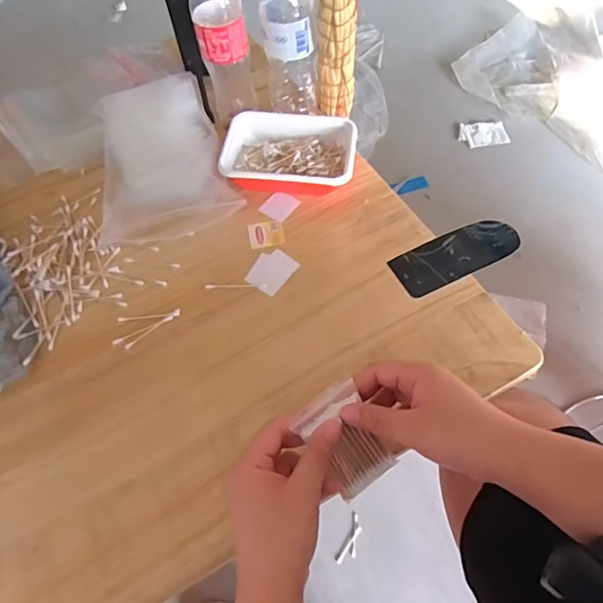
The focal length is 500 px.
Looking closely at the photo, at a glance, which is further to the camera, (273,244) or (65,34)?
(65,34)

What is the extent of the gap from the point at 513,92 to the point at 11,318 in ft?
4.424

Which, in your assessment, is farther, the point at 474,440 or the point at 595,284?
the point at 595,284

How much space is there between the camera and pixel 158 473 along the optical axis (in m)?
0.484

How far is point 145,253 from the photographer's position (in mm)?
611

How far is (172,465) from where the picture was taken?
0.487m

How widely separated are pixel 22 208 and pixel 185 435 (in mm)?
389

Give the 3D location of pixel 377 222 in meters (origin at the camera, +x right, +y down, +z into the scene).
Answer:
(0.094, -0.098, 0.619)

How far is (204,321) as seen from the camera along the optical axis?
0.564 m

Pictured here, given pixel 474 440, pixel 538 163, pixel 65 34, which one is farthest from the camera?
pixel 65 34

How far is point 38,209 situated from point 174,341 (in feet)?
0.922

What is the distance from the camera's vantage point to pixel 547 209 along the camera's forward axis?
1226 mm

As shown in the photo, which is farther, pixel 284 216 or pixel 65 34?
pixel 65 34

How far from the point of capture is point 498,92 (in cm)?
137.7

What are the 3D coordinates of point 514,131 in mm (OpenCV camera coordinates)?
(562, -449, 1324)

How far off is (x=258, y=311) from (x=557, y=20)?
4.902ft

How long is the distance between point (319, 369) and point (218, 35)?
0.398m

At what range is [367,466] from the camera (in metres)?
0.416

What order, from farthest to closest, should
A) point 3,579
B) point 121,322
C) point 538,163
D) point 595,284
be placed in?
1. point 538,163
2. point 595,284
3. point 121,322
4. point 3,579

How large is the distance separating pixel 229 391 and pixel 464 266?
11.80 inches

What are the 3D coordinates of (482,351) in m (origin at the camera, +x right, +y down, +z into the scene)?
(0.189, 0.052, 0.524)

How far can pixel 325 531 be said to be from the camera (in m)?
0.917

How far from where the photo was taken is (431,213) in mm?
1228
